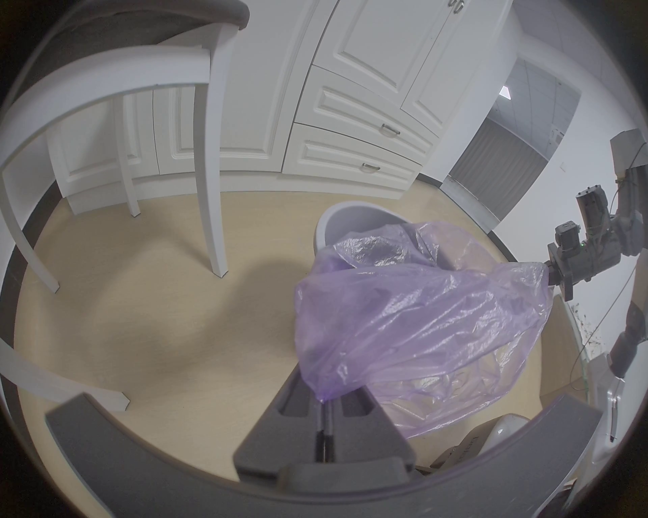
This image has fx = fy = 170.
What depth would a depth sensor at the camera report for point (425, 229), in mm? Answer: 217 mm
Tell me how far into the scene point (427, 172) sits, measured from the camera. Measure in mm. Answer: 1791 mm
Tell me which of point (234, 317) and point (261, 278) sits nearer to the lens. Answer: point (234, 317)
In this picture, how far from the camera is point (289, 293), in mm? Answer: 390 mm
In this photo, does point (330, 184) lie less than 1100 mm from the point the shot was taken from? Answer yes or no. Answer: yes
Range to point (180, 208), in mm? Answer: 435 mm
